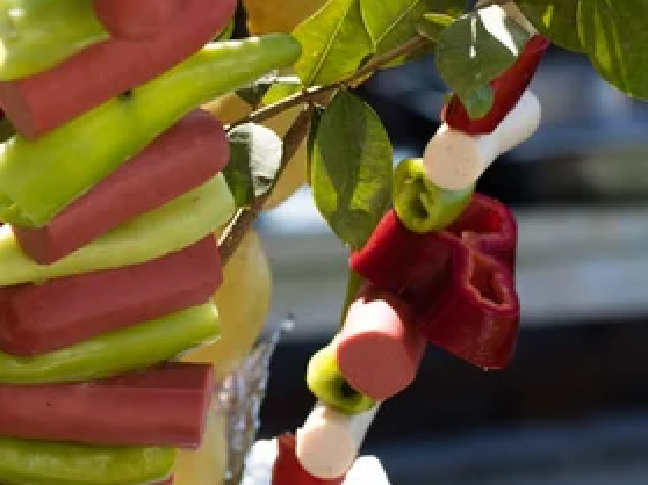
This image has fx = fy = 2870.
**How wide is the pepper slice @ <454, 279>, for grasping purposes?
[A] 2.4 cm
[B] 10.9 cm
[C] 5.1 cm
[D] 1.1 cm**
C

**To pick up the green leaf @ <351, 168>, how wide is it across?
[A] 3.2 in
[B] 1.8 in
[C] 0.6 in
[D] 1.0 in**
D

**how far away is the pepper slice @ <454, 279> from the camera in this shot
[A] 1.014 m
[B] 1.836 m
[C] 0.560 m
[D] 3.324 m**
A

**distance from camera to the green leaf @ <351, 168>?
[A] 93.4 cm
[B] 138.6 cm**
A

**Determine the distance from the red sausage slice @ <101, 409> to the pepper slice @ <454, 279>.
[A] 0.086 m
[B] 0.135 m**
B

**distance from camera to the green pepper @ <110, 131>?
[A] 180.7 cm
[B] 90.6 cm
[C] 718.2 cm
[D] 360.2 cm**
B

